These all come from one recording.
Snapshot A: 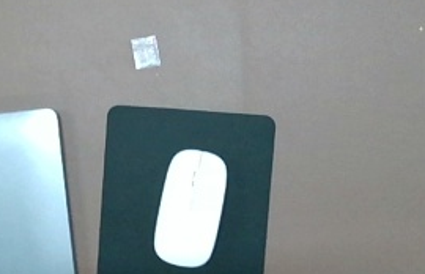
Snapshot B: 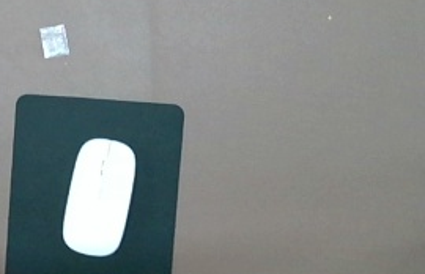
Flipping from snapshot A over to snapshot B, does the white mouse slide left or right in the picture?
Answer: left
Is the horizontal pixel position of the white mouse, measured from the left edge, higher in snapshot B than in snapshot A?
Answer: no
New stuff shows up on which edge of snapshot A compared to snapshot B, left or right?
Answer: left
